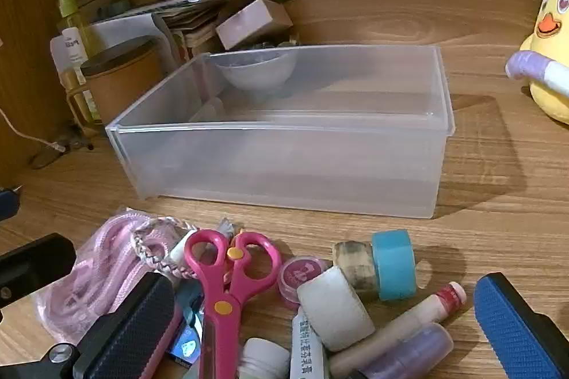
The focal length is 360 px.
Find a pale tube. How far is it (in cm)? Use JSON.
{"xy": [450, 298], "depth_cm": 17.1}
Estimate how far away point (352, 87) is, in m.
0.352
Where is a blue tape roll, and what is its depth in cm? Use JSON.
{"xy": [392, 251], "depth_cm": 17.6}
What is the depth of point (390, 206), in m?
0.239
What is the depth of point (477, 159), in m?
0.286
